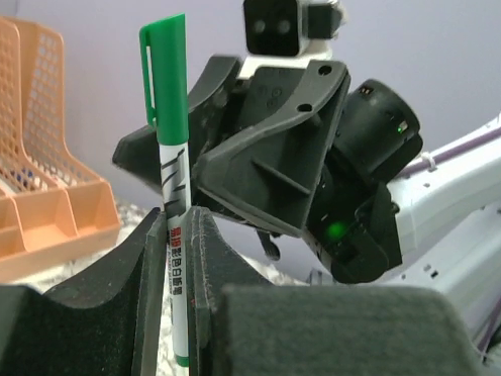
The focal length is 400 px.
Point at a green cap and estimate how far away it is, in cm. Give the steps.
Position in the image: (163, 37)
Opposite edges: (162, 19), (165, 145)
Size in pixels = sqrt((165 - 162)^2 + (145 - 19)^2) = 126 px
Actual size ≈ 4.0 cm
Distance = focal length * actual size / size in pixels = 400 * 4.0 / 126 = 12.7 cm
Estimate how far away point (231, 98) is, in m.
0.256
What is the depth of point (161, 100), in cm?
12.8
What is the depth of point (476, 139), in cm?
35.1
